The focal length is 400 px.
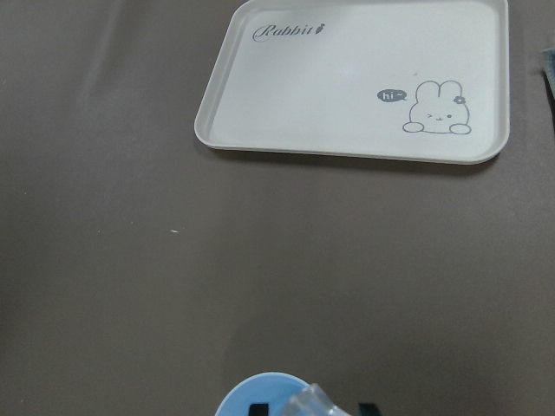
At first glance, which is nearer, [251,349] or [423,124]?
[251,349]

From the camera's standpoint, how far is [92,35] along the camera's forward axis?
1.884 ft

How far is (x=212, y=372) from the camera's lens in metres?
0.330

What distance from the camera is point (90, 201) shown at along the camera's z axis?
44.1 centimetres

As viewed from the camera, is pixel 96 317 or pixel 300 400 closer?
pixel 300 400

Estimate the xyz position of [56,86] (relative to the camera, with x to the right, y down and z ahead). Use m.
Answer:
(-0.301, -0.164, 0.544)

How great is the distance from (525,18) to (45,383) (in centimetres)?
58.3

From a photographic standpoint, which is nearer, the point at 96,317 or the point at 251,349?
the point at 251,349

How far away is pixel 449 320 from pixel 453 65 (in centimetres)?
25.1

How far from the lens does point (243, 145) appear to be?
413mm

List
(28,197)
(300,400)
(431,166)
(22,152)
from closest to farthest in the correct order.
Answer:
1. (300,400)
2. (431,166)
3. (28,197)
4. (22,152)

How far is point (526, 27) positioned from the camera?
1.316 ft

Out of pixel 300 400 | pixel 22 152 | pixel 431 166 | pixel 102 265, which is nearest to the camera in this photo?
pixel 300 400

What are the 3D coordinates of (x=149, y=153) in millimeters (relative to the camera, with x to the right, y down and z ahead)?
(-145, -59, 450)

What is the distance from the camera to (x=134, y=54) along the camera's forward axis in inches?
20.96

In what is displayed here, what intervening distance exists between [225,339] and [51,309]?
18.6 cm

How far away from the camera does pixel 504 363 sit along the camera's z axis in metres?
0.284

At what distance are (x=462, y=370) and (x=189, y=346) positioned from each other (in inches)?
8.53

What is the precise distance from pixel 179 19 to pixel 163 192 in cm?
26.7

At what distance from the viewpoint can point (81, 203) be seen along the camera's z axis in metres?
0.443

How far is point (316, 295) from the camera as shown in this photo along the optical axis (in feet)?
1.106

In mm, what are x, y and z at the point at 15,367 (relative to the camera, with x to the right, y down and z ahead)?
(-248, 151, 376)

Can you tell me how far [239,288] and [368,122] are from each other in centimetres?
20.2
